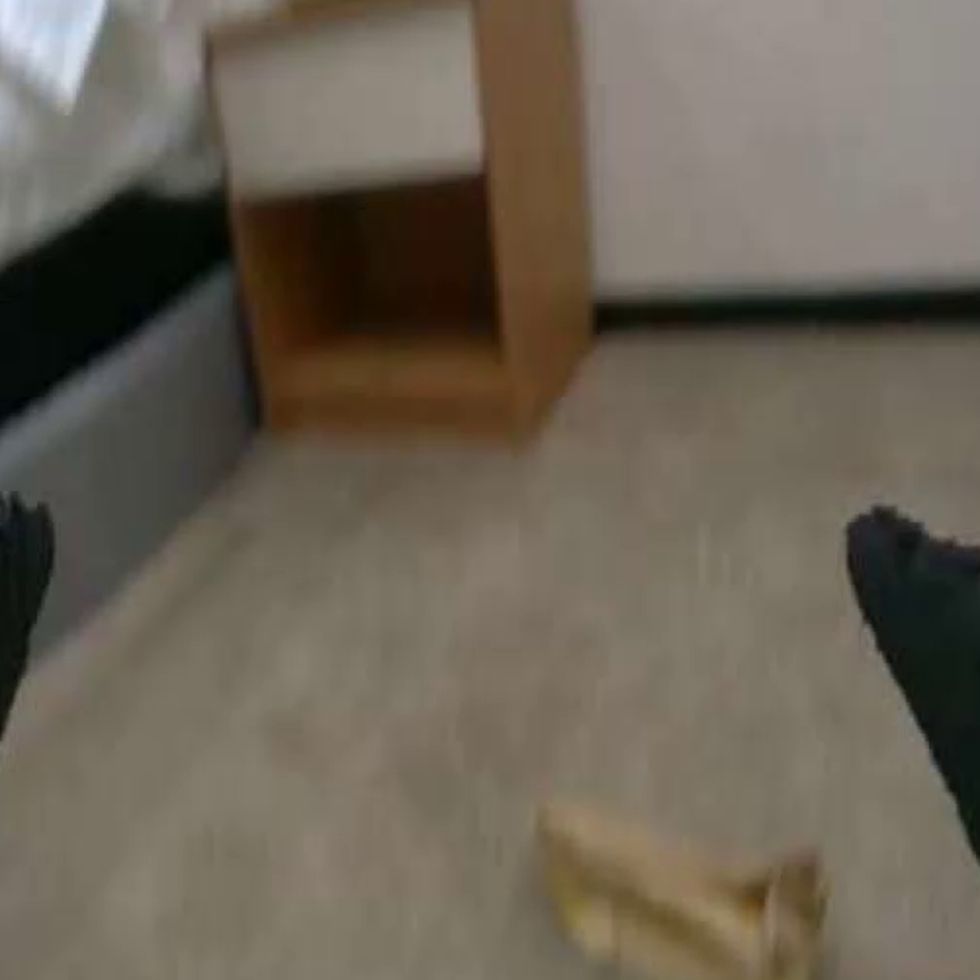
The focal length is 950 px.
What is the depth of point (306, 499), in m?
1.234
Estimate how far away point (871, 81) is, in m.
1.176
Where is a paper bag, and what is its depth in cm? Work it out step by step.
Position in the image: (689, 910)
Endpoints: (542, 884), (823, 945)
Size in pixels = sqrt((823 - 542)^2 + (945 - 884)^2) = 288 px
True size: about 17.7 cm
Depth = focal length * true size / size in pixels = 950 * 17.7 / 288 = 58.4 cm
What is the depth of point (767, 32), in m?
1.215
